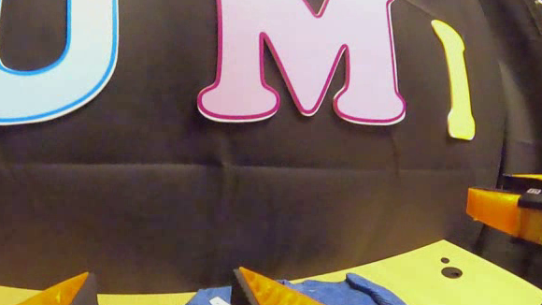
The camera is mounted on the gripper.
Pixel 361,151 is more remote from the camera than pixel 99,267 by 148mm.
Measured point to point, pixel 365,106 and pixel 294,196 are 201mm apart.
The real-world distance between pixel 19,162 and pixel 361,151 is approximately 526mm.
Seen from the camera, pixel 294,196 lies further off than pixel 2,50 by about 216mm.
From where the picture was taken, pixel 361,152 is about 507mm away.
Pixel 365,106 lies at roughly 475mm from the camera.
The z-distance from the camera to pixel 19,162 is 282mm.
